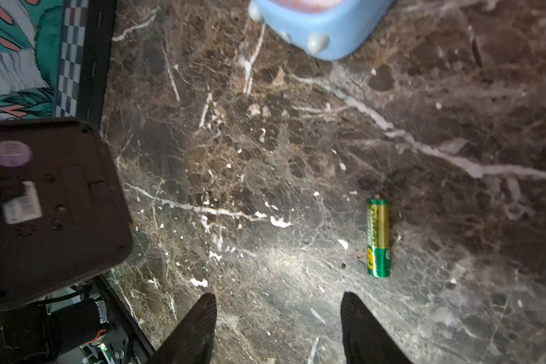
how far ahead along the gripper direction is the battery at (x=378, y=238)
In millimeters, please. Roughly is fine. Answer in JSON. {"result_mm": 47}
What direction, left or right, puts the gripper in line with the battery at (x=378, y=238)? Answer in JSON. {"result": "right"}
